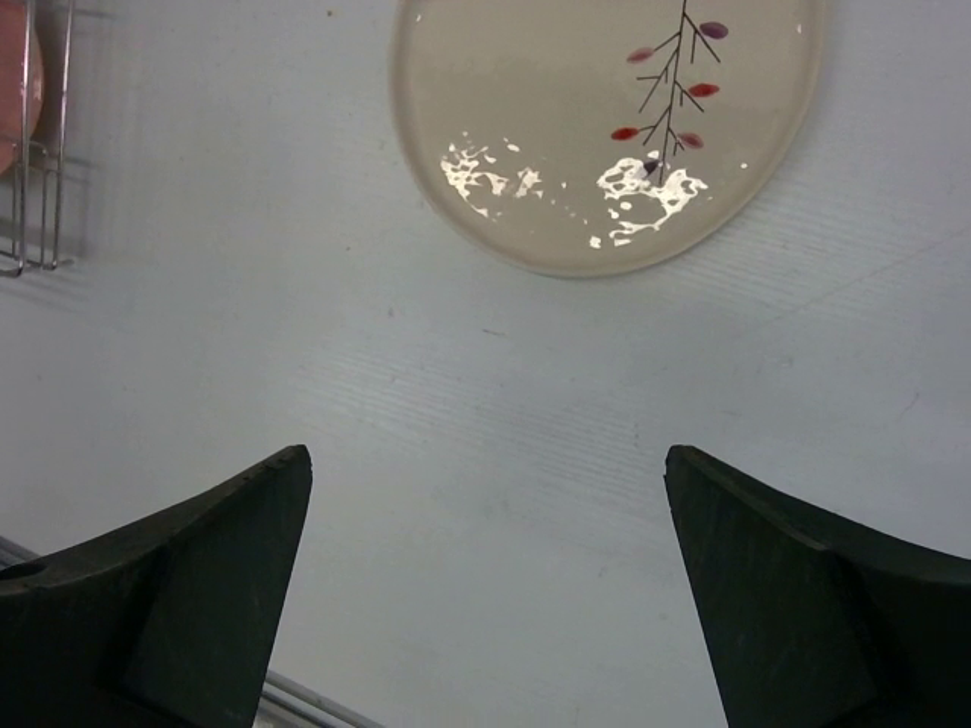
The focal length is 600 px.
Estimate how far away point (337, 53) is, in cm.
33.9
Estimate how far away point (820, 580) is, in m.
0.079
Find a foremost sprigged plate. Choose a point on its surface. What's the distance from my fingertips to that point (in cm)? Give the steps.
Where the fingertips would meet: pixel (484, 462), depth: about 14.9 cm
Foremost sprigged plate: pixel (587, 135), depth: about 30.0 cm
Ahead = object depth - fingertip depth = 30.0 - 14.9 = 15.1 cm
Right of the fingertips: about 5.0 cm
Down from the fingertips: about -14.1 cm
Distance = sqrt(ahead^2 + right^2 + down^2) = sqrt(15.1^2 + 5.0^2 + (-14.1)^2) = 21.3 cm
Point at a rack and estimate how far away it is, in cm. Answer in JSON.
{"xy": [35, 158], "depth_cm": 42.0}
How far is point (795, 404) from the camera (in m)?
0.286
